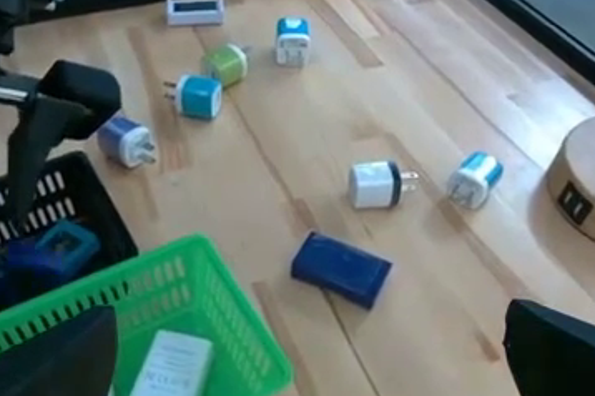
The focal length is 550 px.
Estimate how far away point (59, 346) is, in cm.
8.5
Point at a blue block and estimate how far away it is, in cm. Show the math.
Pixel: (334, 267)
Opposite edges: (298, 251), (381, 286)
Span in pixels = √((381 - 298)² + (286 - 251)²) = 90 px
Physical span ≈ 6.1 cm
Depth = focal length × physical span / span in pixels = 550 × 6.1 / 90 = 37.3 cm
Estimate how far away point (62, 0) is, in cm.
58.7
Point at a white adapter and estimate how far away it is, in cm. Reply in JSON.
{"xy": [172, 378], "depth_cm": 30.4}
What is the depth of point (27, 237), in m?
0.39
